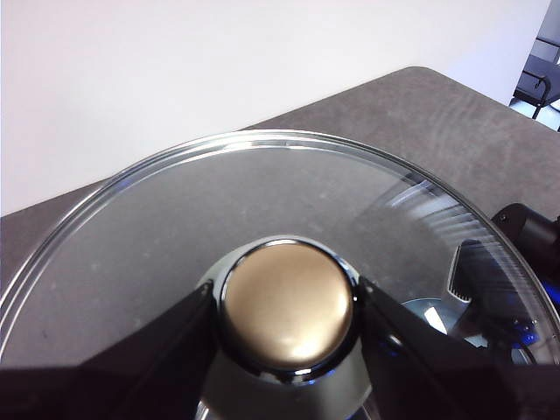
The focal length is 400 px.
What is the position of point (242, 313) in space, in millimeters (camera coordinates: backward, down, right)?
(-105, 27, -12)

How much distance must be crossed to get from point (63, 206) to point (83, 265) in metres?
0.625

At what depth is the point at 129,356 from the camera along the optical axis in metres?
0.083

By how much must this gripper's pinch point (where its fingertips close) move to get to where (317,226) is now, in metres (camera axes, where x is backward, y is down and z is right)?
(-0.097, -0.018, 0.018)

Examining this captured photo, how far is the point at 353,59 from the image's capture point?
38.95 inches

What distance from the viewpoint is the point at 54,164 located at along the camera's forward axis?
710 mm

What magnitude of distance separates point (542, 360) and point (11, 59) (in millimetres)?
718

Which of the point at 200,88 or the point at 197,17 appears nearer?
the point at 197,17

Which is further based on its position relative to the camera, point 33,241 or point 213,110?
point 213,110

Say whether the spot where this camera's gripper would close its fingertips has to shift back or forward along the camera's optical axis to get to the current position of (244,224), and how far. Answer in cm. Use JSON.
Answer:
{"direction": "forward", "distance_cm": 8.8}

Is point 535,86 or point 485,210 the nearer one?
point 485,210

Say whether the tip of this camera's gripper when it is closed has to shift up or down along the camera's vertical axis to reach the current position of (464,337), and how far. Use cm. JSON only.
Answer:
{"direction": "down", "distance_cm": 3.5}

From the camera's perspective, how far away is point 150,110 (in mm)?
756

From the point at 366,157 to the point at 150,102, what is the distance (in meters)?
0.637

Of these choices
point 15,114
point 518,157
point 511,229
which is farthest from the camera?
point 518,157

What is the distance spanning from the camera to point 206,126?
0.851m

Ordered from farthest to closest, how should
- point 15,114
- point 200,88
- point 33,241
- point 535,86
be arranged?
point 535,86
point 200,88
point 33,241
point 15,114

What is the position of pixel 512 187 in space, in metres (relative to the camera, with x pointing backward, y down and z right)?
(-0.776, -0.044, 0.438)

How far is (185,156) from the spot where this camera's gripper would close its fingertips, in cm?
9.9

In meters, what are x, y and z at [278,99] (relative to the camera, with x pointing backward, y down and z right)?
(-0.926, -0.260, -0.019)

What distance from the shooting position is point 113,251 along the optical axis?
0.203 meters

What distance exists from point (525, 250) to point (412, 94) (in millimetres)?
763

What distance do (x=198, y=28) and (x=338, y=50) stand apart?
36.5cm

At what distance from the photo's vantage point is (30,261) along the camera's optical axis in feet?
0.560

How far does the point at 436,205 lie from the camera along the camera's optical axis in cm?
20.8

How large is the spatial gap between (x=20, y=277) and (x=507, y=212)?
41.3 cm

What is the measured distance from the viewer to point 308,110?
3.218 feet
